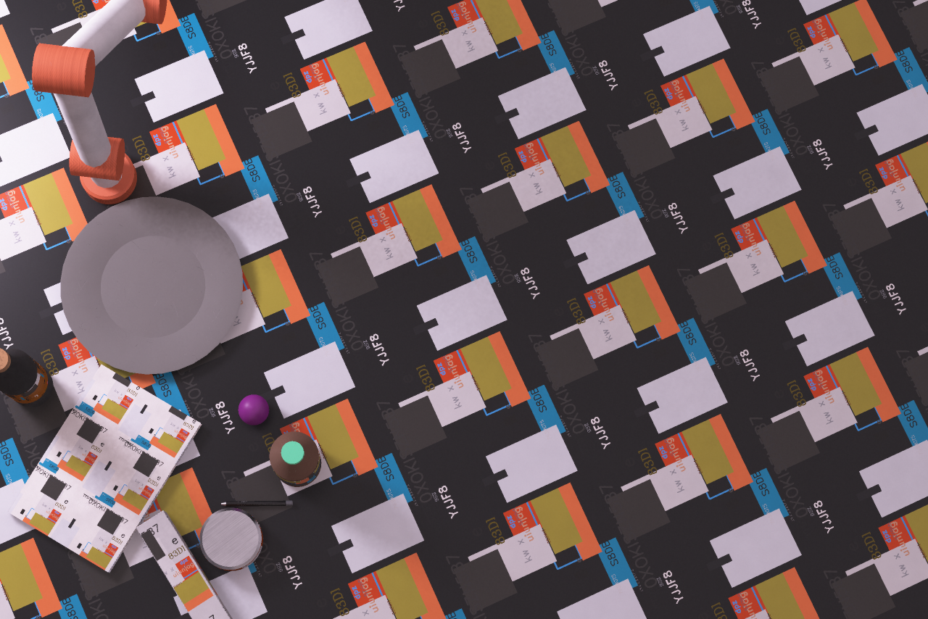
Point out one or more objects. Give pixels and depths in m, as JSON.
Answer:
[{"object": "plate", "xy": [151, 285], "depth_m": 2.558}, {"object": "pen", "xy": [257, 503], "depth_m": 2.501}]

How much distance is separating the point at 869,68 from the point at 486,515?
875mm

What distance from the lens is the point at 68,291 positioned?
8.333 ft

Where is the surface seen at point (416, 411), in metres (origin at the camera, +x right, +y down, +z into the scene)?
(-0.067, 0.144, 2.542)

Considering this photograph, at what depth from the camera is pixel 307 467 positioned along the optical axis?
2417 mm

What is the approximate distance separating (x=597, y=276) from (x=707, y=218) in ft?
0.60

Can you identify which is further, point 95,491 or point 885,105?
point 885,105

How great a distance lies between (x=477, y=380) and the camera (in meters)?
2.55

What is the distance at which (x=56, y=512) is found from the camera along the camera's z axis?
97.69 inches

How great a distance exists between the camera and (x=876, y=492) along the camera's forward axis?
8.350ft

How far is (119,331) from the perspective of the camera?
2541 mm

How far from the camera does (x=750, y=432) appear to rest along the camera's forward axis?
255.5 cm

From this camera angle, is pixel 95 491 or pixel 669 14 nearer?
pixel 95 491

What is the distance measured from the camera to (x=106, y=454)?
8.200ft

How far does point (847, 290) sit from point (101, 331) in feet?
3.51

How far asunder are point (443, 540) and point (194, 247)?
0.55 m

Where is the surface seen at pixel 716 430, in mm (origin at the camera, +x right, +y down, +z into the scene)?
(359, 172, 2553)
